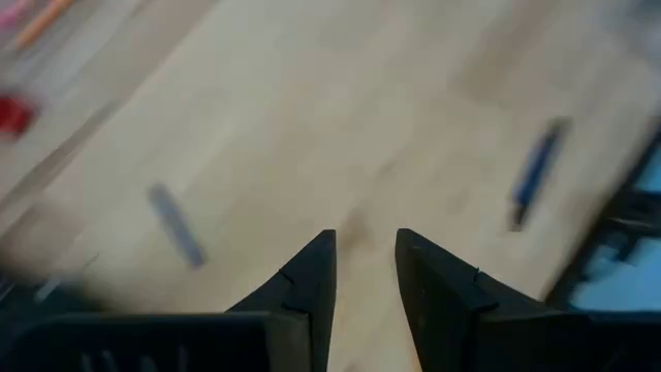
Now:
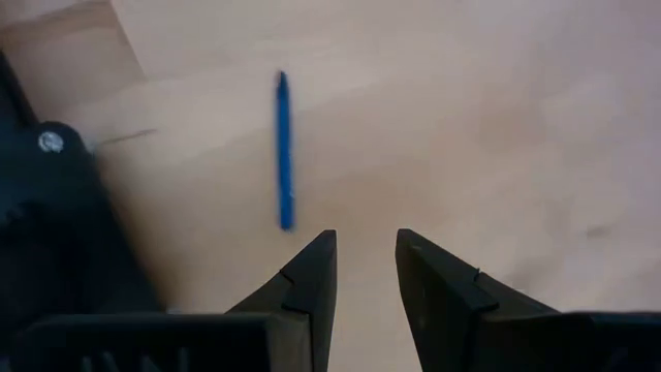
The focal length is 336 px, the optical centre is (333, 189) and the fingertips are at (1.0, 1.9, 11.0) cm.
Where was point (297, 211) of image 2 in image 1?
[203, 251]
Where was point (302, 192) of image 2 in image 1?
[200, 240]
